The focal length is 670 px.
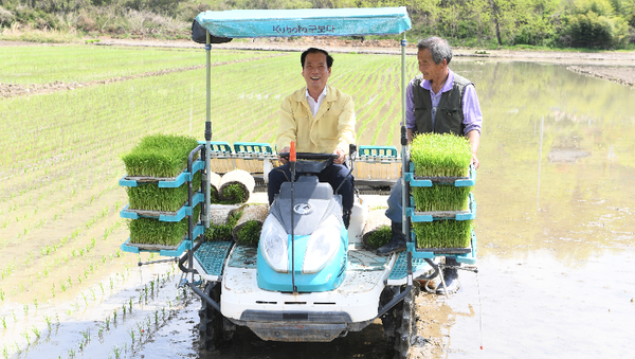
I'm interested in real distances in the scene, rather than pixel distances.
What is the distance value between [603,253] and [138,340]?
15.2 ft

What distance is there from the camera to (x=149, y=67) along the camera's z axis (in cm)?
2881

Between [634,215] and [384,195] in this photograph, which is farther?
[634,215]

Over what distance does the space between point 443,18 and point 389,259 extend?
7047cm

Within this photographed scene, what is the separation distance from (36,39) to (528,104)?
37.0 metres

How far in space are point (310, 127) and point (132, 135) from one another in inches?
348

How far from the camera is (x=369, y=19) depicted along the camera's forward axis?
13.5 feet

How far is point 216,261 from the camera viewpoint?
4.67 metres

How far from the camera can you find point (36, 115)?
49.0 ft

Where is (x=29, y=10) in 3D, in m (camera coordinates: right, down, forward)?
(-23.73, -13.94, 54.84)

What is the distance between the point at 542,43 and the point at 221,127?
56.7 metres

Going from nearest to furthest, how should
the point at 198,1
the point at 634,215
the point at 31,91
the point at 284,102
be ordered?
the point at 284,102, the point at 634,215, the point at 31,91, the point at 198,1

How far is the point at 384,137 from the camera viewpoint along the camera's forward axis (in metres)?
13.6

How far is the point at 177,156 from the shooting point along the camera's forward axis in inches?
169

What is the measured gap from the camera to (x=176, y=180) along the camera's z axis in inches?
166

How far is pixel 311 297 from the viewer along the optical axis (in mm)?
3941

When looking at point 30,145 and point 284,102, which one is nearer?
point 284,102

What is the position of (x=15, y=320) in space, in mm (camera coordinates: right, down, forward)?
(-2267, 1056, 5000)

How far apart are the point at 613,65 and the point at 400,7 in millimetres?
42061

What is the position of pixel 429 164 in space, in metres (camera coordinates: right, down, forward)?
(0.69, -0.09, 4.12)

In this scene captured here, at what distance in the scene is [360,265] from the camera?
4.57 metres

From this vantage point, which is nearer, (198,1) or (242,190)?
(242,190)

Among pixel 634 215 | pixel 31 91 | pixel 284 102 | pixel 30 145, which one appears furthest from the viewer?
pixel 31 91
